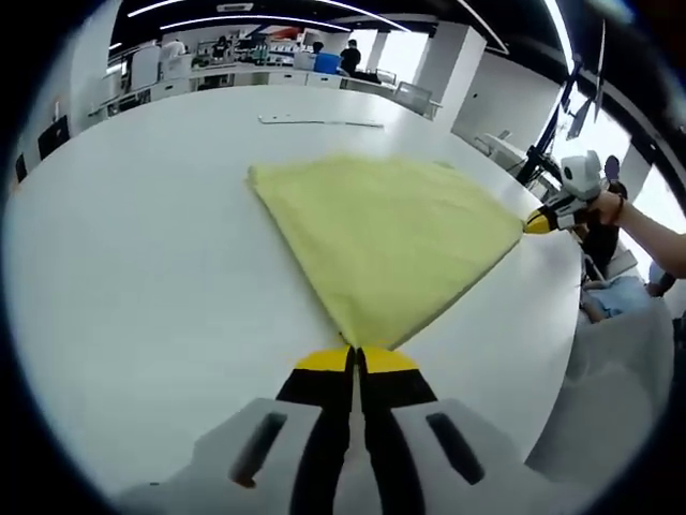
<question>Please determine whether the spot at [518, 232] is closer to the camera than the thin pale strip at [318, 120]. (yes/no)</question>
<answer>Yes.</answer>
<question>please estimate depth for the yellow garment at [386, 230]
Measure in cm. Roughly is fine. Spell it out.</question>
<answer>Twenty centimetres.</answer>
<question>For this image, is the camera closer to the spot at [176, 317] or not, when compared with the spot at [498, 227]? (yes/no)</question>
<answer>Yes.</answer>
